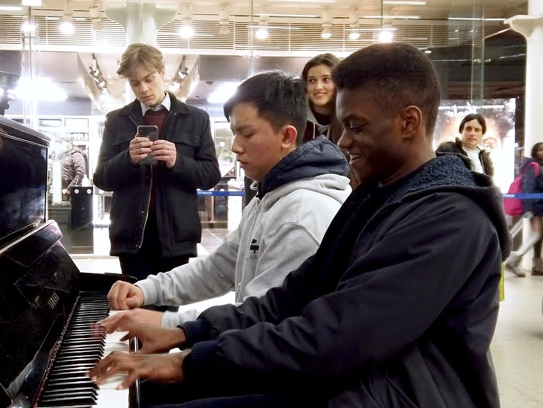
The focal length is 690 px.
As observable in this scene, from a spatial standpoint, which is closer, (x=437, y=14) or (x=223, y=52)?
(x=437, y=14)

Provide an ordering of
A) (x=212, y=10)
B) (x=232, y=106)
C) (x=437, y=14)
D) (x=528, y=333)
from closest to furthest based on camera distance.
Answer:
1. (x=232, y=106)
2. (x=528, y=333)
3. (x=437, y=14)
4. (x=212, y=10)

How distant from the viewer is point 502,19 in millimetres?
7552

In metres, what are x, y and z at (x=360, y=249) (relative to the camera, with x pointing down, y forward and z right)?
(0.09, 1.35, 0.18)

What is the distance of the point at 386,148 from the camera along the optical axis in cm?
137

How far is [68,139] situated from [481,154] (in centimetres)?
730

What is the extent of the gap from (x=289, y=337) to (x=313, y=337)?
42 mm

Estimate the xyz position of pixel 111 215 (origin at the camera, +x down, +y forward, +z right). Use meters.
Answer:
(0.05, 3.01, -0.68)

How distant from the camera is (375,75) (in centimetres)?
135

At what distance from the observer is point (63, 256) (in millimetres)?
2242

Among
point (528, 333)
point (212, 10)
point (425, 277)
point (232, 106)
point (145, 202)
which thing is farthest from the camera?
point (212, 10)

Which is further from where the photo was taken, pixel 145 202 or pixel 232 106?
pixel 145 202

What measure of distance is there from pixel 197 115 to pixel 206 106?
9.36 meters

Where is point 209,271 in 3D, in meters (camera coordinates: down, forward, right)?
(0.21, 2.16, -0.19)

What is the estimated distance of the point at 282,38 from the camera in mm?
7099

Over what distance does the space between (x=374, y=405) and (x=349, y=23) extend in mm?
6361

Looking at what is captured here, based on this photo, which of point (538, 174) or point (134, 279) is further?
point (538, 174)

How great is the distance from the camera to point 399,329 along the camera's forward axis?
1164mm

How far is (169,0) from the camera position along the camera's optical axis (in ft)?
27.2

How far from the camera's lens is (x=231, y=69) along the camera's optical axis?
9.58 m

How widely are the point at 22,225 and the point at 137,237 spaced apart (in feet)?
3.07

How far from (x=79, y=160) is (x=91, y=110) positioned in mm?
5797

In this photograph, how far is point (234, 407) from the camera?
4.93ft
